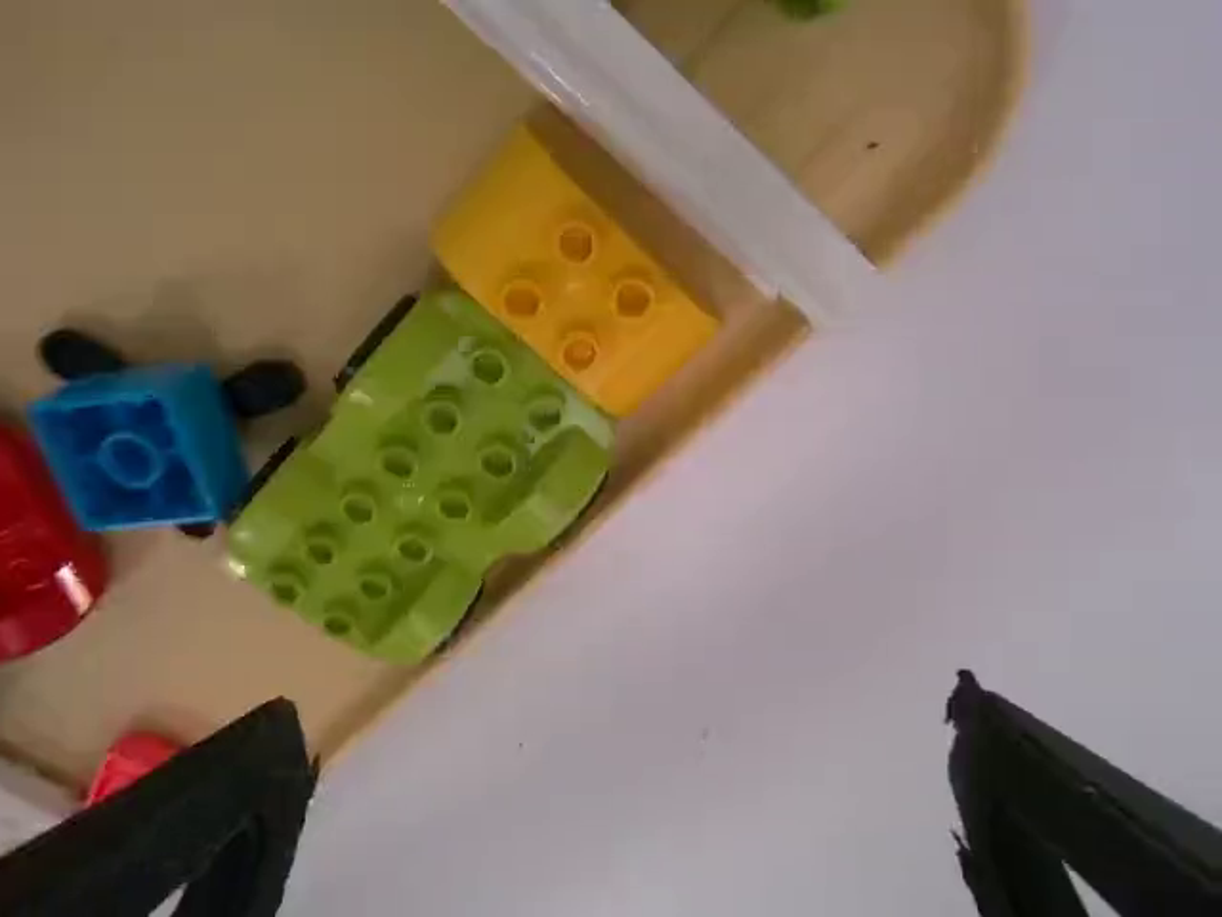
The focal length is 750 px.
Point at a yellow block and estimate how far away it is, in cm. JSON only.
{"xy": [524, 239], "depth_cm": 15.8}
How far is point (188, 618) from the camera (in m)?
0.222
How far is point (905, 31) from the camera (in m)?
0.155
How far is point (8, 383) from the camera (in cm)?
18.9
